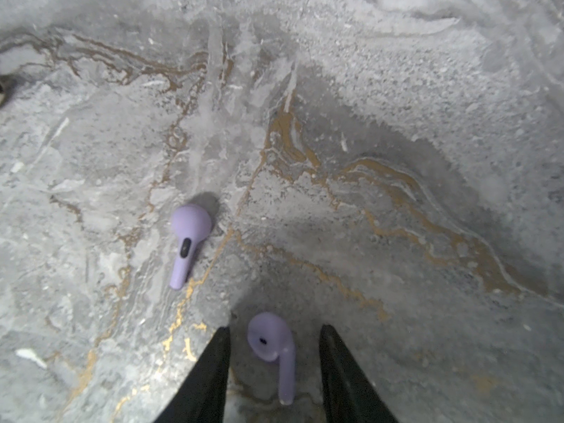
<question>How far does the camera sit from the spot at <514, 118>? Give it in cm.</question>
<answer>11</answer>
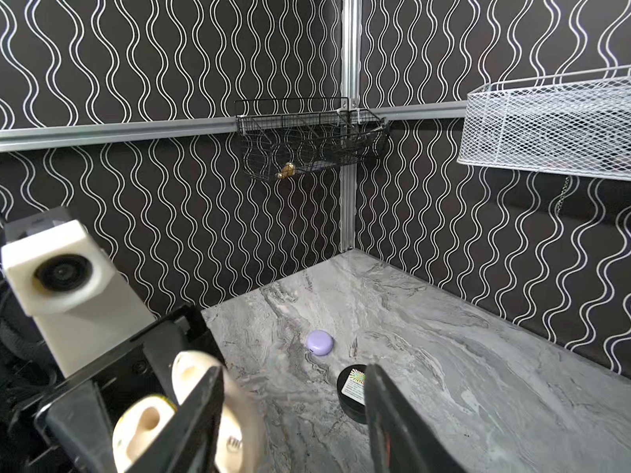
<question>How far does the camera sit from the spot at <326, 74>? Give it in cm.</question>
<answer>73</answer>
